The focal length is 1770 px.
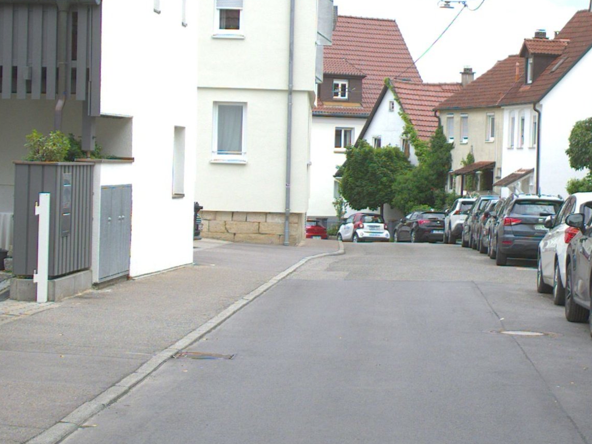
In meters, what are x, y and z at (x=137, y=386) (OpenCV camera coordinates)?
(-1.17, 1.21, 13.09)

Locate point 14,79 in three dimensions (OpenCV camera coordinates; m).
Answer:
(-3.70, -1.87, 23.34)

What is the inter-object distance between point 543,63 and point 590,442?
219 feet

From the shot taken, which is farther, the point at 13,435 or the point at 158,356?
the point at 158,356

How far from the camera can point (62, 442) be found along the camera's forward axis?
10.2m

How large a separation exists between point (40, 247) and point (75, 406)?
9.35 meters

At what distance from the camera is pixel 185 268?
28.2m

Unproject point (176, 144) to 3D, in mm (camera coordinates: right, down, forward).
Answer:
(-1822, -1167, 27034)

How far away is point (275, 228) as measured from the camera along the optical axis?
43.4 metres

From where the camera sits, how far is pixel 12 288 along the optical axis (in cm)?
2167

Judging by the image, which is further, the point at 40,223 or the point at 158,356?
the point at 40,223

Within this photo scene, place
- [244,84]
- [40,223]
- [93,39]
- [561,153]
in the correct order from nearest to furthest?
[40,223]
[93,39]
[244,84]
[561,153]

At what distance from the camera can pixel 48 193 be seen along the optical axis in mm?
20889

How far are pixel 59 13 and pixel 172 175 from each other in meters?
4.54

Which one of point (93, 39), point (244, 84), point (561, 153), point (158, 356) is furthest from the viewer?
point (561, 153)

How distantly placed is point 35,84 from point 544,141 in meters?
53.0

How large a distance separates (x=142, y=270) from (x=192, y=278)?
181 cm

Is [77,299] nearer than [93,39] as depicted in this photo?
Yes

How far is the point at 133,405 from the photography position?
12.3m

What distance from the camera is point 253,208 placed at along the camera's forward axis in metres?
43.3

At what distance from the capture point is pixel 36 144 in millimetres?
25539

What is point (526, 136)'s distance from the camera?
77.4 metres

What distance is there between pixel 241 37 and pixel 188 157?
603 inches
